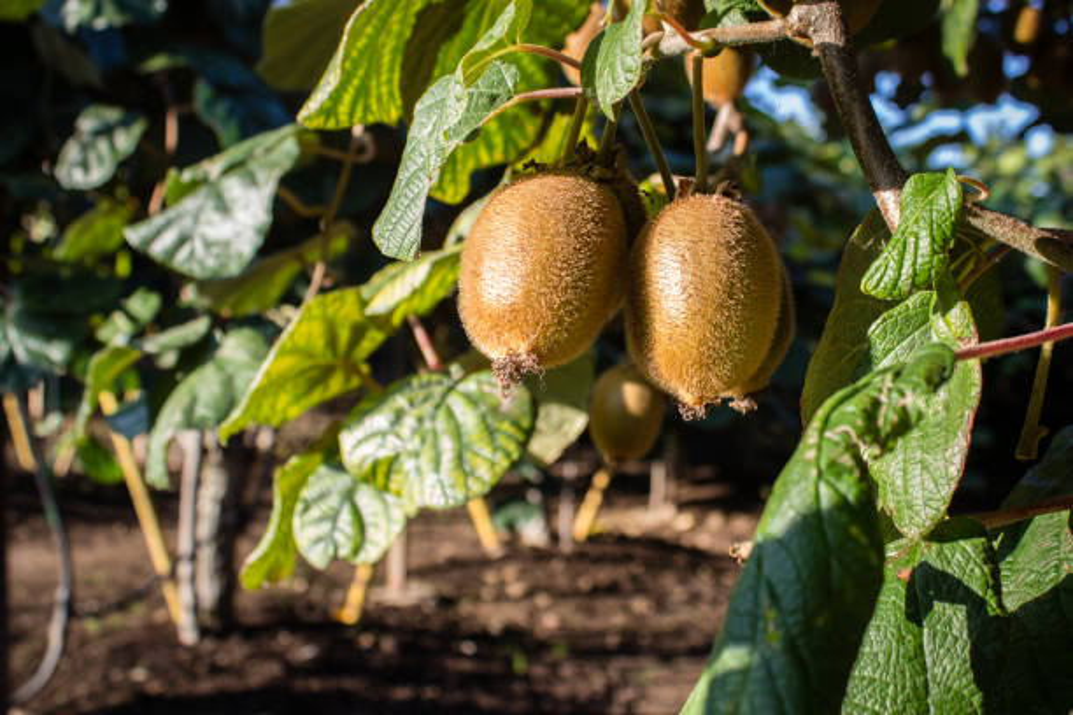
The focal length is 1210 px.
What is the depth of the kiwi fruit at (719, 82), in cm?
50.3
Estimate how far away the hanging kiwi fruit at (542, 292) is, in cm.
36.7
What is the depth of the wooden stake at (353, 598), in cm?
184.0
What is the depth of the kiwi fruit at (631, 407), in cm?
54.3
